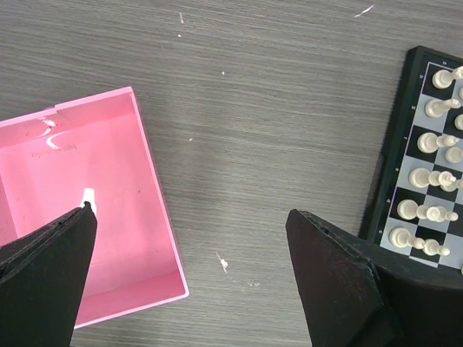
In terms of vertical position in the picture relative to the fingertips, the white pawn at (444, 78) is further up.
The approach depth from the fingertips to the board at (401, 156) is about 143 mm.
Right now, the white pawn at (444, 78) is 319 mm from the gripper tips.
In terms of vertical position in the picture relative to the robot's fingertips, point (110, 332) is further down.
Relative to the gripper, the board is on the right.
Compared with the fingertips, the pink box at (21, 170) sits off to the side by 165 mm left.
